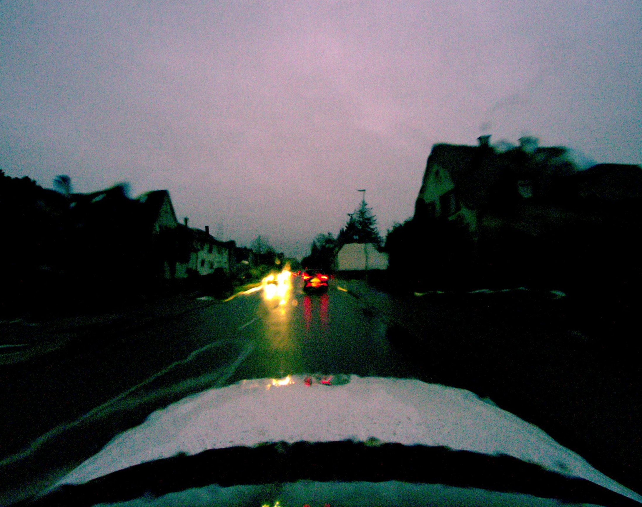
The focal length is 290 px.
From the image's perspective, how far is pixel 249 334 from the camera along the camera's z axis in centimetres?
694

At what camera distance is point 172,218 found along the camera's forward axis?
29.5 m

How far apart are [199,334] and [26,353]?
3.33 m

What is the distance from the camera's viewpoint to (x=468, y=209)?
58.0ft

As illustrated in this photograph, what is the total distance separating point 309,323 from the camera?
8.09 meters

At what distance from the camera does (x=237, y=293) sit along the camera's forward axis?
21.0 metres

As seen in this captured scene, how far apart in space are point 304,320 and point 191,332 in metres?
3.14

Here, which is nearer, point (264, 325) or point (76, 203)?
point (264, 325)

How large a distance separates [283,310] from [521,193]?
1592cm

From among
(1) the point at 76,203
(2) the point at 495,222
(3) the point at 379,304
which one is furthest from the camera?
(1) the point at 76,203

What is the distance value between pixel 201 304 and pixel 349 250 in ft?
160

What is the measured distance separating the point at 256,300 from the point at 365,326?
353 inches

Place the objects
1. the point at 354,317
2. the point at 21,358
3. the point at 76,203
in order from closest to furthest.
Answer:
the point at 21,358 < the point at 354,317 < the point at 76,203

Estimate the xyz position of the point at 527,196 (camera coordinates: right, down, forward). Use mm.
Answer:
(12288, -3316, 17076)

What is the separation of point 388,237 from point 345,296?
4611 cm

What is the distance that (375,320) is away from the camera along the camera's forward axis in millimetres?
8445

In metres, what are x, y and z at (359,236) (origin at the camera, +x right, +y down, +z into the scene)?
(8.65, -3.57, 63.46)

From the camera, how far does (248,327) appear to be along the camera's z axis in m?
7.86

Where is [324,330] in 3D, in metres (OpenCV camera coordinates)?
(0.09, 1.98, 7.24)

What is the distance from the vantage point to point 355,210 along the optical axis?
2536cm

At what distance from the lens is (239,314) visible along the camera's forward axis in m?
10.3

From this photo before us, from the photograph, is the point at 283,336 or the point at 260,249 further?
the point at 260,249

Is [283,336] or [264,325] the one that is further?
[264,325]
